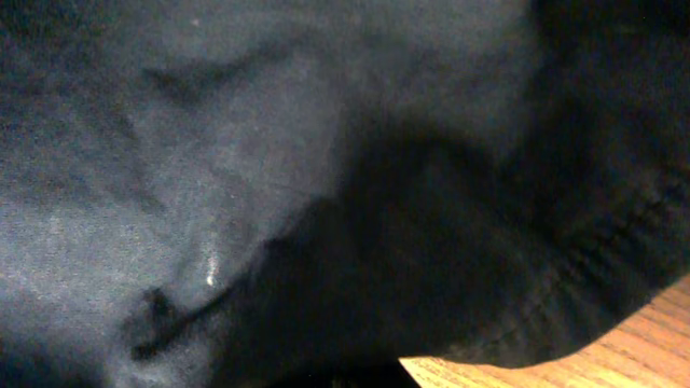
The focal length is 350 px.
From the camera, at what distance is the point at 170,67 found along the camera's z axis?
0.084 m

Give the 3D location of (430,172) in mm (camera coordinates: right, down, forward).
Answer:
(20, -4, 81)

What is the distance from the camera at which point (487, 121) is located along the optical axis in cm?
7.9

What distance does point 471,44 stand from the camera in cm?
7.8

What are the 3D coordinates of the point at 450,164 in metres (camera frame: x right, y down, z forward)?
(0.025, -0.006, 0.080)

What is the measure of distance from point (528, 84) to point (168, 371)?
9.6 centimetres

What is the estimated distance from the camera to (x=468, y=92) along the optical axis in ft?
0.261

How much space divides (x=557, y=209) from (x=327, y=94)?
0.059m

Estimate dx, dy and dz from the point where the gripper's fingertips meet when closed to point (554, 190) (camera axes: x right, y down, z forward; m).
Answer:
(0.049, -0.035, -0.016)

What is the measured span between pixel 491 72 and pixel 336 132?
37 millimetres

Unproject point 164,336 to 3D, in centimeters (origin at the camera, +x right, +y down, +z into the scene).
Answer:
(-3.6, 2.9, 7.0)

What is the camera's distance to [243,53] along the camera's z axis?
0.082 metres

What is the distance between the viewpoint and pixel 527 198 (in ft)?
0.263

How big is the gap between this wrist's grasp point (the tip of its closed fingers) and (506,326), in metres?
0.042

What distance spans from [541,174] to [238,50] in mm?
76

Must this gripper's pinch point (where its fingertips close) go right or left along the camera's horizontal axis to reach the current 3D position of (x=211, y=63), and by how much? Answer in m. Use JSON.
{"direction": "left", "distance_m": 0.031}

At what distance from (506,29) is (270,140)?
5.8cm

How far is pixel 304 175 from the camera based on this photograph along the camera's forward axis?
81mm

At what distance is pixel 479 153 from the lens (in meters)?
0.080

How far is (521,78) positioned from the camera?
0.078 metres

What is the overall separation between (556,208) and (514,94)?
28 millimetres
